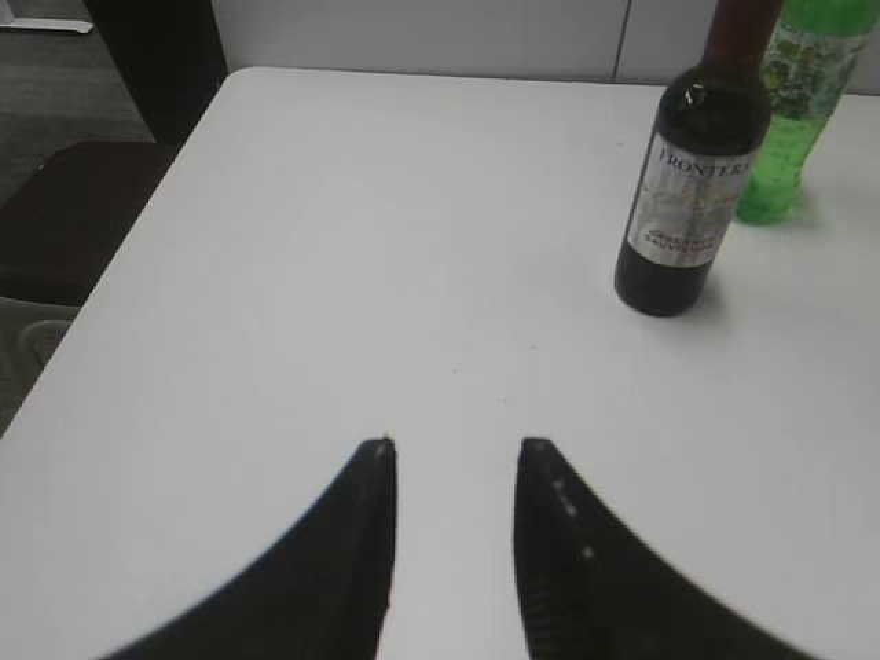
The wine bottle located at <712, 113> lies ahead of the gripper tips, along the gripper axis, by 26 centimeters.
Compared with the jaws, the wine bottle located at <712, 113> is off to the right.
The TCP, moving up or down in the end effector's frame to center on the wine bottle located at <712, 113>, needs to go 4 centimeters up.
